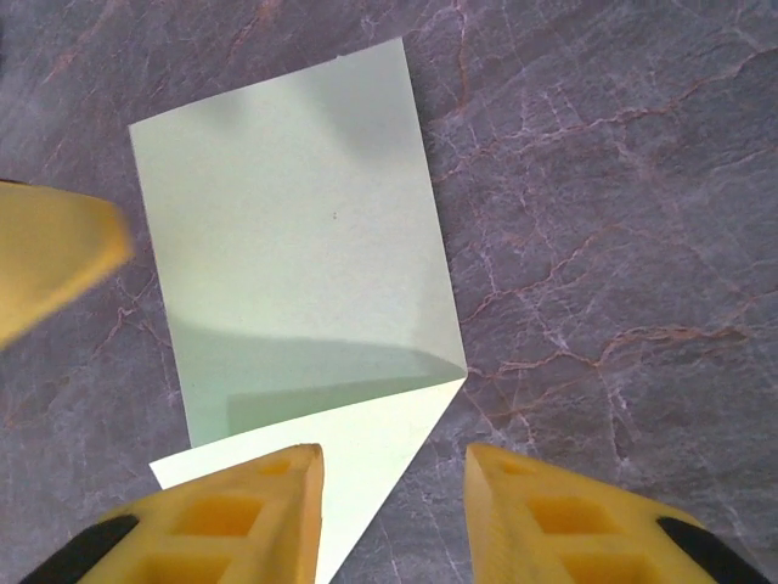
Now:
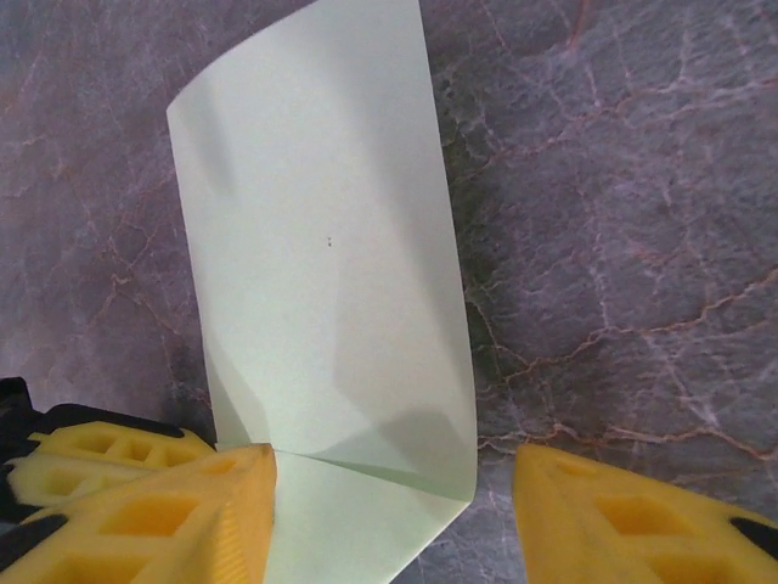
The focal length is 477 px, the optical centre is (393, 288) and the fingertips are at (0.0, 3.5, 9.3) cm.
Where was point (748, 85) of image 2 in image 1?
[559, 131]
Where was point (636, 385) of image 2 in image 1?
[516, 329]
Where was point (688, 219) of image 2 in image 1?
[536, 214]
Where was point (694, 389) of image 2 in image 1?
[551, 325]
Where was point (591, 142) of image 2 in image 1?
[475, 171]
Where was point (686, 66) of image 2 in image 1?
[525, 121]
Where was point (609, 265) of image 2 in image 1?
[492, 249]
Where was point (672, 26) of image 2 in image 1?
[515, 98]
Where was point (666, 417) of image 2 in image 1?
[536, 348]
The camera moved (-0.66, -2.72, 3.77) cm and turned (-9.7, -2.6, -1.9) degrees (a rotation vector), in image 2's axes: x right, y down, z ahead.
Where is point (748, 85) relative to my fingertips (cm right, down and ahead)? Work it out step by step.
In image 1: (559, 131)
Lens distortion: small
Corrected for the turn = (559, 131) rotated by (9.7, 2.6, 1.9) degrees = (604, 38)
Shift in x = 604 - 748 = -144 px
Pixels from centre = 604 - 393 = 211 px
Depth = (focal length * move right - pixels from centre * move ahead) / shift = (477 * (-0.66) - 211 * 3.77) / (-144) = (-314.82 - 795.47) / (-144) = -1110.29 / (-144) = 7.7 cm
Right of the camera = (x - centre x) * depth / focal length = (748 - 393) * 7.7 / 477 = 5.7 cm
Down from the camera = (y - centre y) * depth / focal length = (85 - 288) * 7.7 / 477 = -3.3 cm
From the fingertips = (right, down, depth) - fingertips = (5.7, -3.3, 7.7) - (0.0, 3.5, 9.3) = (5.7, -6.8, -1.6) cm
Would the fingertips close on that exact spot? no
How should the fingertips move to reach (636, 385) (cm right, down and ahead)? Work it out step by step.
In image 1: (516, 329)
Lens distortion: small
Corrected for the turn = (516, 329) rotated by (9.7, 2.6, 1.9) degrees = (539, 253)
Shift in y = 253 - 385 = -132 px
Pixels from centre = 253 - 288 = -35 px
Depth = (focal length * move down - pixels from centre * move ahead) / shift = (477 * (-2.72) - (-35) * 3.77) / (-132) = (-1297.44 - (-131.95)) / (-132) = -1165.49 / (-132) = 8.8 cm
Right of the camera = (x - centre x) * depth / focal length = (636 - 393) * 8.8 / 477 = 4.5 cm
Down from the camera = (y - centre y) * depth / focal length = (385 - 288) * 8.8 / 477 = 1.8 cm
From the fingertips = (right, down, depth) - fingertips = (4.5, 1.8, 8.8) - (0.0, 3.5, 9.3) = (4.5, -1.7, -0.5) cm
Would the fingertips close on that exact spot? maybe
